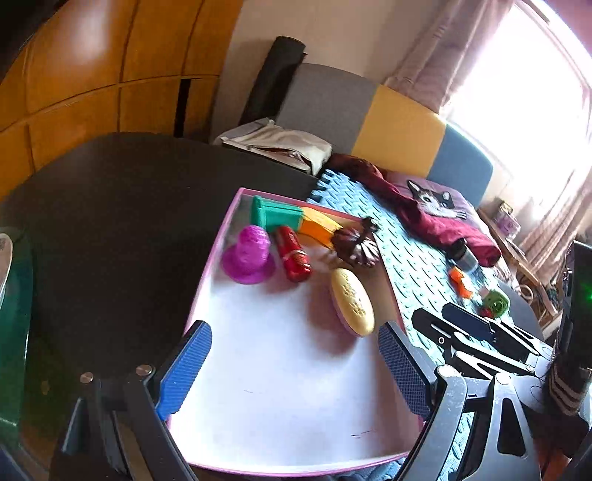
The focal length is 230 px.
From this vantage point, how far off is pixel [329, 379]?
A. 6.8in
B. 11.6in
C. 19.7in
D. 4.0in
A
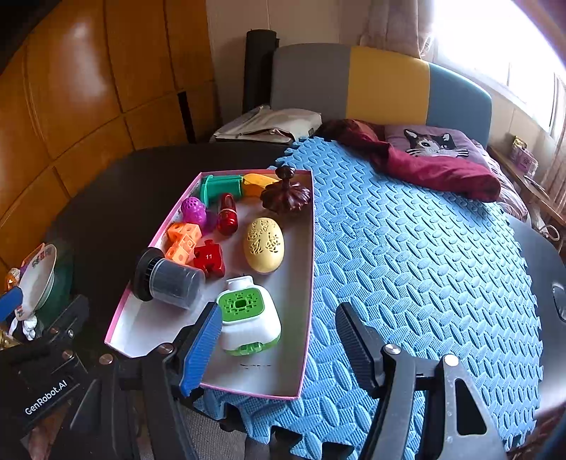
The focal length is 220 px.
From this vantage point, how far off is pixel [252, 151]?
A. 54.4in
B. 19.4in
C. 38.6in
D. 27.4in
B
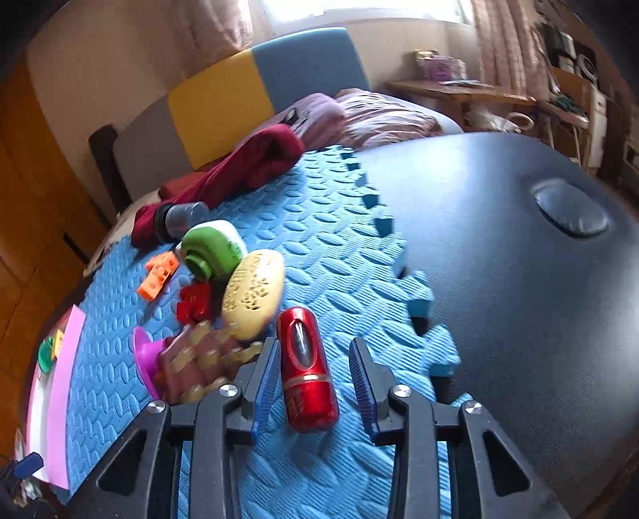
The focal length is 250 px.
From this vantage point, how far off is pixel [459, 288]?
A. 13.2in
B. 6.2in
B
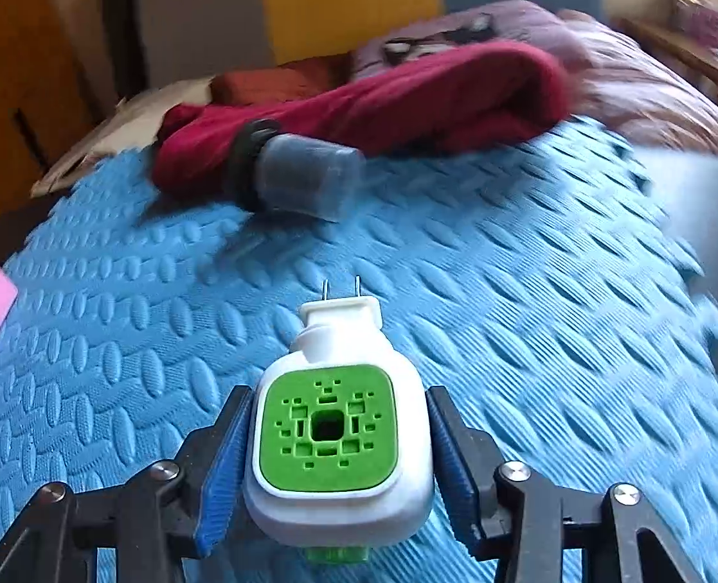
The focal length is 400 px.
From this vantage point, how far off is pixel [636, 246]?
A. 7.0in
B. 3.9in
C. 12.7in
A
